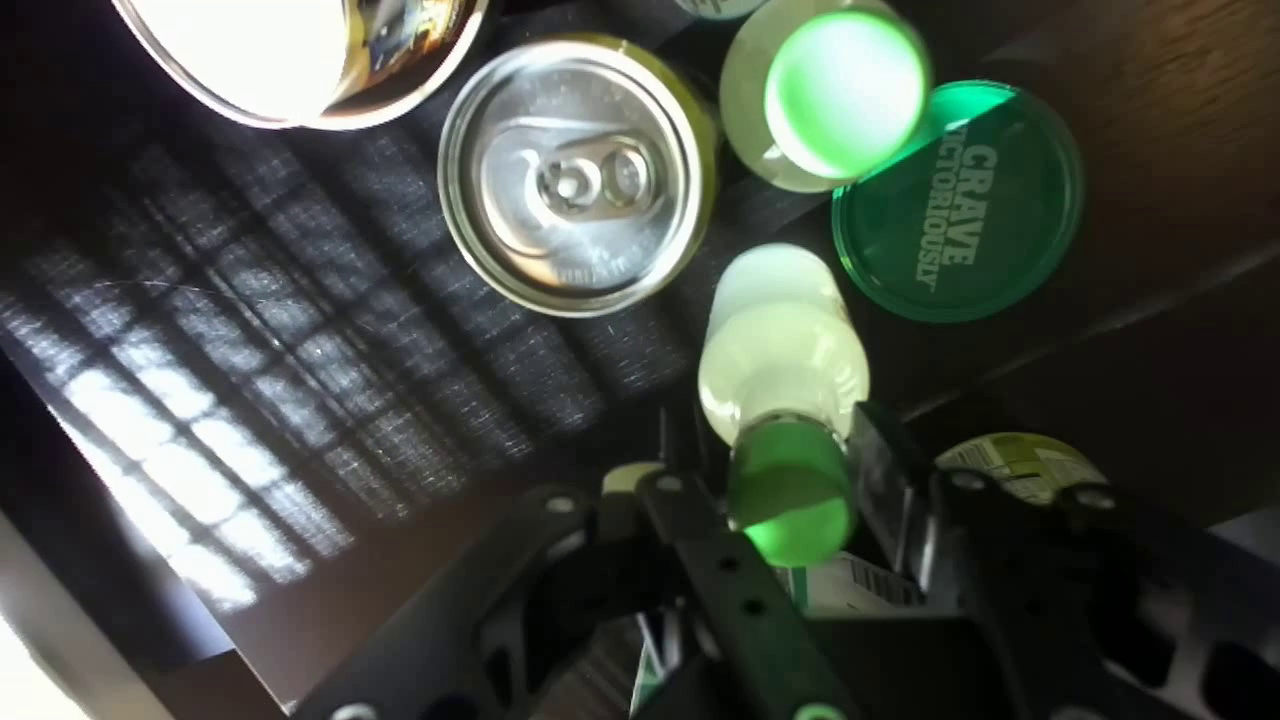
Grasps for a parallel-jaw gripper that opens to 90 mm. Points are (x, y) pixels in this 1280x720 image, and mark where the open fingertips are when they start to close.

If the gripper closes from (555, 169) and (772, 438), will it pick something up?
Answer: No

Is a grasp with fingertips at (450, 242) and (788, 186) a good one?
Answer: Yes

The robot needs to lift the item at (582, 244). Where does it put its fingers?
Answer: [[528, 6], [668, 316]]

